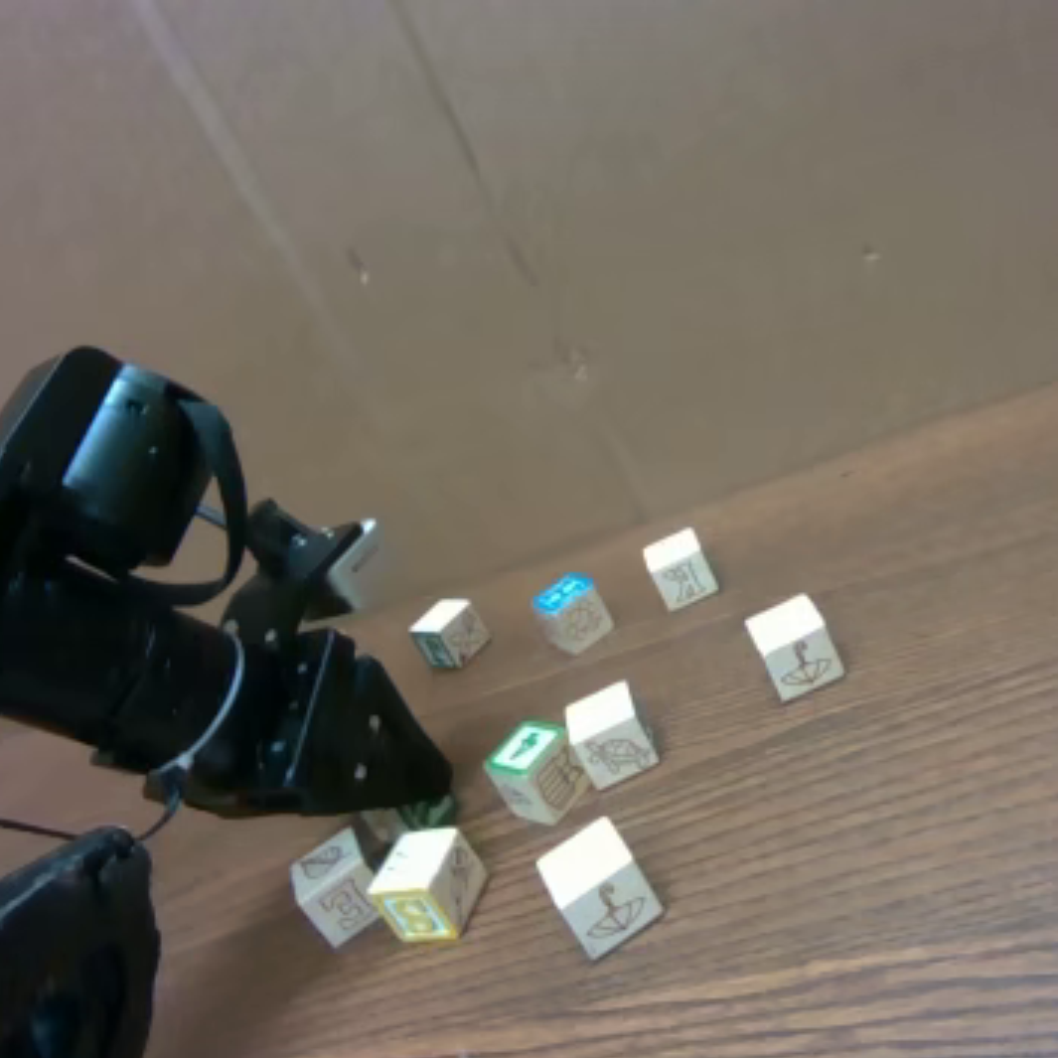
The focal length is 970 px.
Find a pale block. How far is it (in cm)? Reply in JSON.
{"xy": [606, 904], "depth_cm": 33.2}
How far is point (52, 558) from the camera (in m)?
0.325
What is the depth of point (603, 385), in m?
0.615
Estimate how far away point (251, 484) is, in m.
0.690
